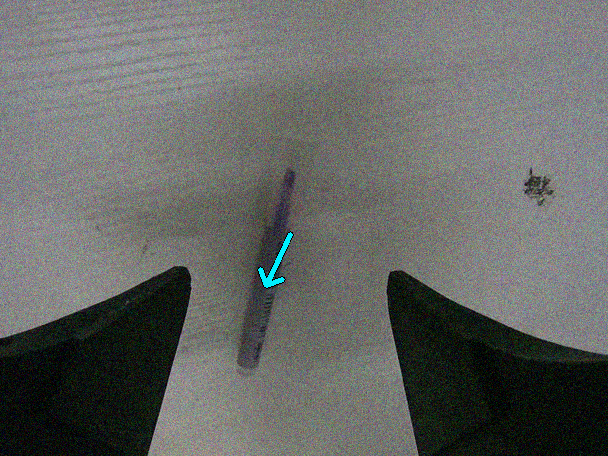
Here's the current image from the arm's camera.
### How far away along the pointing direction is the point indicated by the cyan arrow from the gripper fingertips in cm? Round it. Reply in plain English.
The approach-axis offset between the TCP and the point indicated by the cyan arrow is 1cm.

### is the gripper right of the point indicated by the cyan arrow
yes

